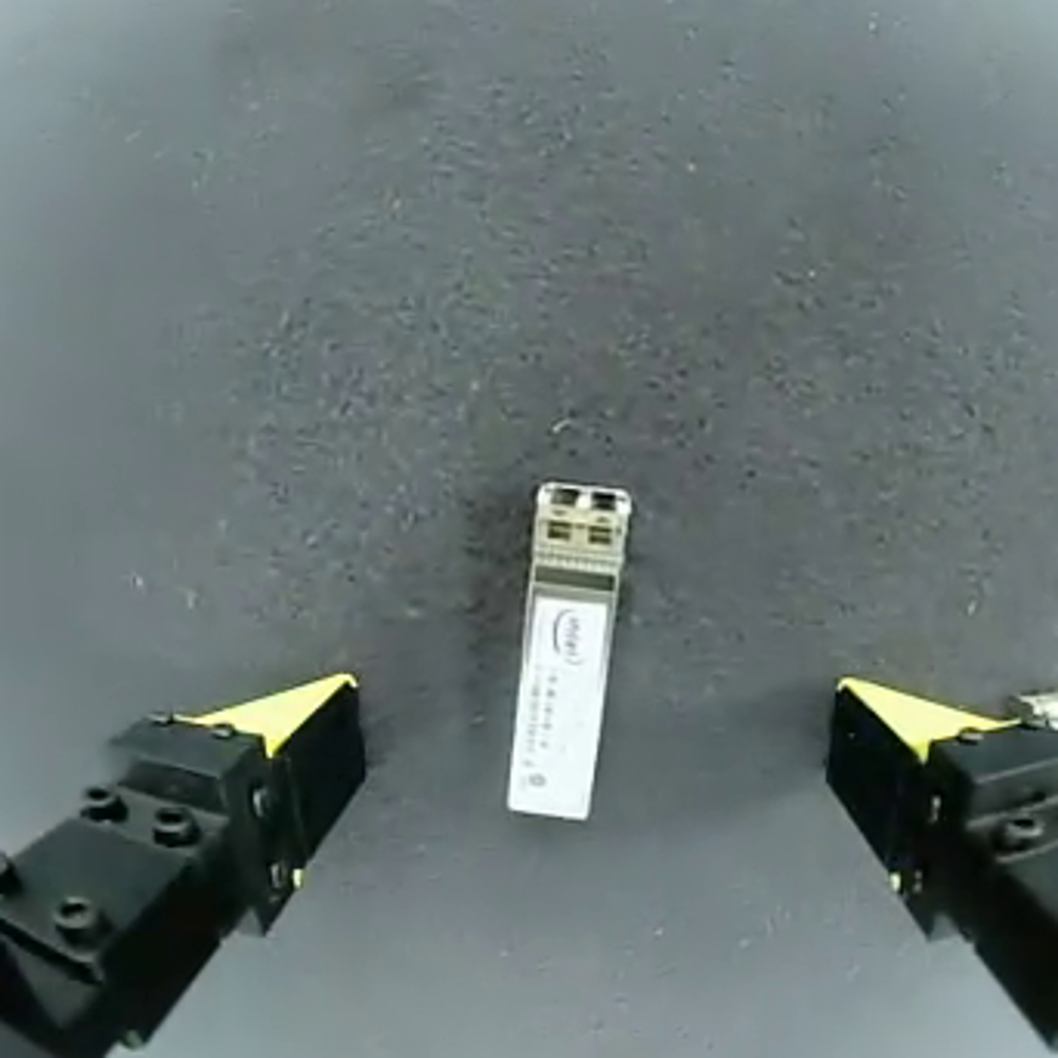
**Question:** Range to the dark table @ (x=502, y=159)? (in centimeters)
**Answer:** 10.6

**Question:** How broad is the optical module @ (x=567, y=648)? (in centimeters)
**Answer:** 1.3

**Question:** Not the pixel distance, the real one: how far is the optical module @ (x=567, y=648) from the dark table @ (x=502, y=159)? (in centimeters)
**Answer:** 8.3

